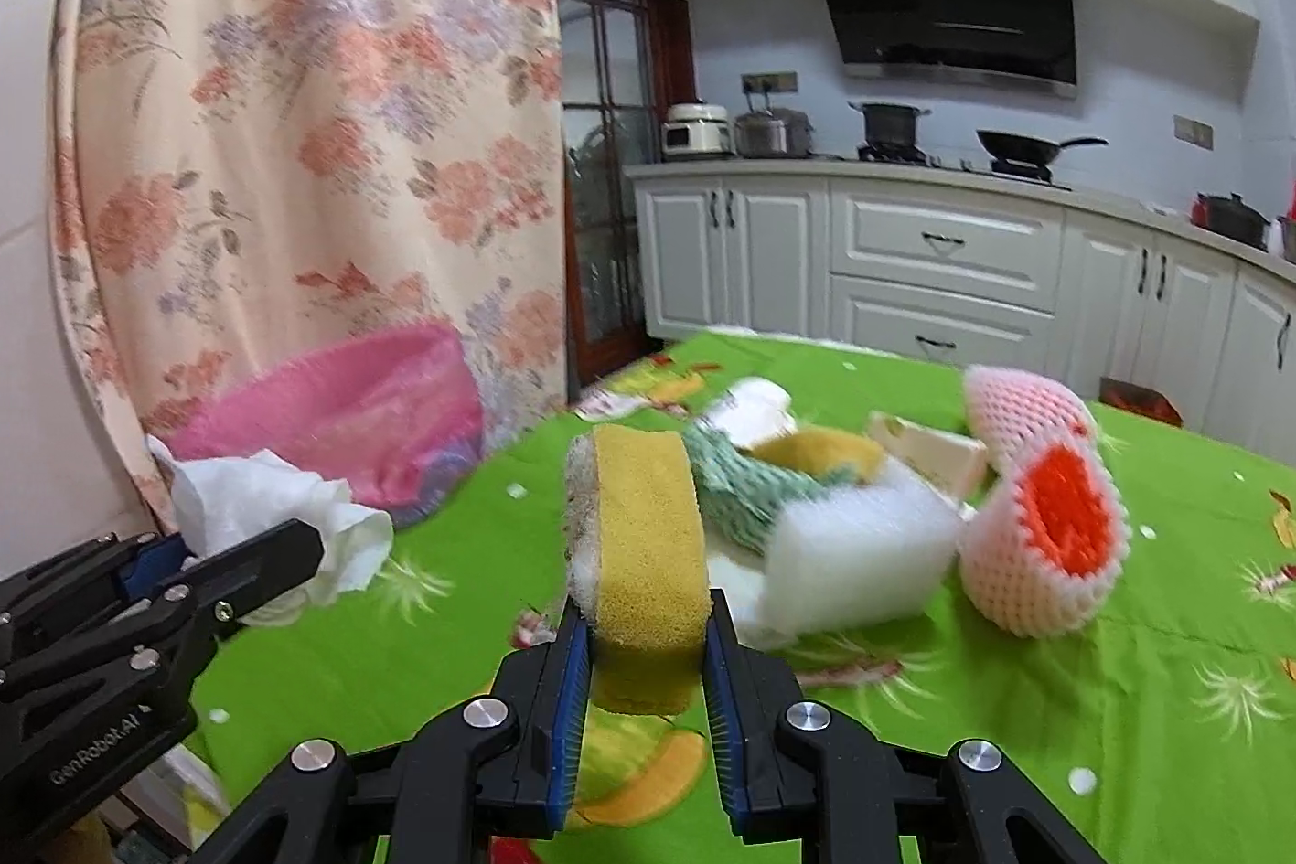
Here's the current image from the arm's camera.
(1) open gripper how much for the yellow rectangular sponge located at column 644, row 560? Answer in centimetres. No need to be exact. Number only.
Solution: 3
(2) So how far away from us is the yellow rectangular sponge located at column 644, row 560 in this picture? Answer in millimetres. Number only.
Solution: 113
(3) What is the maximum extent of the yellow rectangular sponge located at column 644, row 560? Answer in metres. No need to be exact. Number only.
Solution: 0.07
